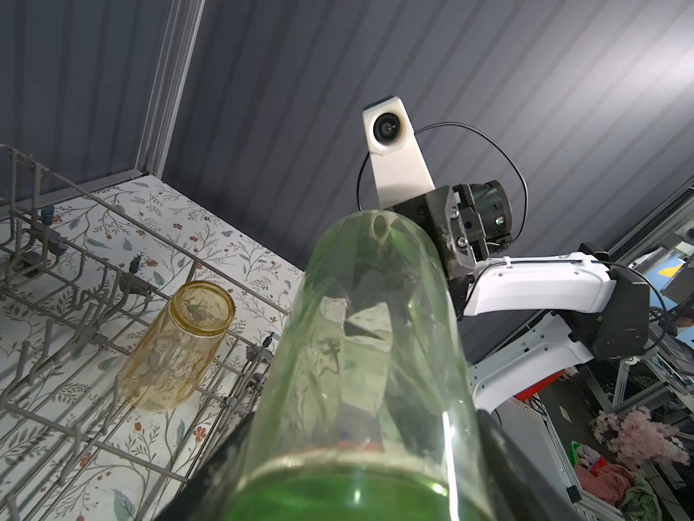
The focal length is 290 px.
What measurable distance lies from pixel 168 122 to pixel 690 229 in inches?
44.74

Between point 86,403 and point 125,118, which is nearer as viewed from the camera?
point 86,403

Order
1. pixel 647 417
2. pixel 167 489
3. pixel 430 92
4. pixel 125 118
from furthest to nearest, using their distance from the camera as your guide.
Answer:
pixel 647 417 → pixel 125 118 → pixel 430 92 → pixel 167 489

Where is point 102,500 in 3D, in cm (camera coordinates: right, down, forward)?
(-23.8, 22.0, 30.1)

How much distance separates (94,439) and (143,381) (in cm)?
8.0

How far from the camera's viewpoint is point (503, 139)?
0.574m

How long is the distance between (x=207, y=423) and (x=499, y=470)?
41.8 centimetres

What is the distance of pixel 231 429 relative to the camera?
1.314 ft

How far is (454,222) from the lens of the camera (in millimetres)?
212

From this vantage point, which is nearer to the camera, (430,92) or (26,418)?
(26,418)

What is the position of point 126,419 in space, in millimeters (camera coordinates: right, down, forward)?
(-255, 172, 355)

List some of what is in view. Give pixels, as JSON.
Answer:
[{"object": "clear green glass tumbler", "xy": [368, 360]}]

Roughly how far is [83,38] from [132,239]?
285 mm

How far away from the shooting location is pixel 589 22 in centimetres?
47.2

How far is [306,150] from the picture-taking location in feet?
2.137

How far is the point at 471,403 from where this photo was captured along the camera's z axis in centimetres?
8.2

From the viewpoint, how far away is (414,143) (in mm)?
217

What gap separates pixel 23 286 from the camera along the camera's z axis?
1.307 ft
